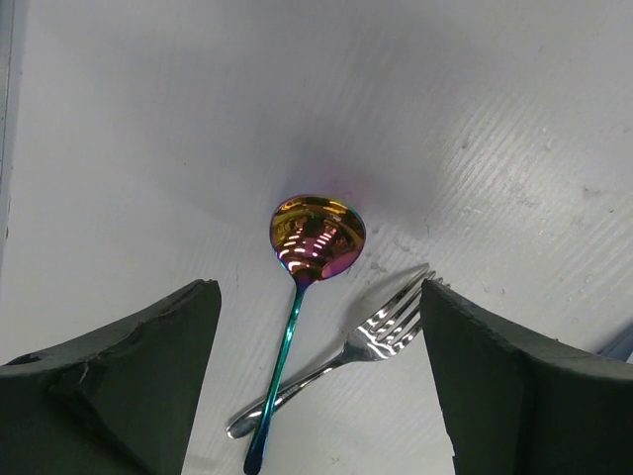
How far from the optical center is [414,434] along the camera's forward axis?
8.89 inches

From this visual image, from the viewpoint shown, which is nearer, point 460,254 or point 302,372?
point 460,254

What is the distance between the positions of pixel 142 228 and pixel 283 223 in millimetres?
77

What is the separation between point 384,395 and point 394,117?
5.85 inches

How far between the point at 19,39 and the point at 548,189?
21.6 centimetres

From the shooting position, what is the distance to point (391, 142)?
0.152 metres

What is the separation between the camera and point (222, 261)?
186 millimetres

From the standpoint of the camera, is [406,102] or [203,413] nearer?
[406,102]

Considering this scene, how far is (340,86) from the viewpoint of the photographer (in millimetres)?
145

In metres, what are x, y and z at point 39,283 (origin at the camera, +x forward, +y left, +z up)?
(0.206, 0.150, -0.023)

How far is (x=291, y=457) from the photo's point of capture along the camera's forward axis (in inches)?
9.79

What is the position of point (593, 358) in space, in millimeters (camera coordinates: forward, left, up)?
(76, -55, -23)

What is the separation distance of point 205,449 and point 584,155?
0.881 feet

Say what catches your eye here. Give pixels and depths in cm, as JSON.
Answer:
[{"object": "iridescent spoon", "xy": [315, 236], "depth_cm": 14.4}, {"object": "table", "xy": [446, 99], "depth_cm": 14.2}, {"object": "silver fork", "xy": [381, 336], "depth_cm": 18.7}]

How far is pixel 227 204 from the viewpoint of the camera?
0.172m

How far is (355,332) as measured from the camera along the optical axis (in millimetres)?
186

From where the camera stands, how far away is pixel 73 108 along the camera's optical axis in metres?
0.160
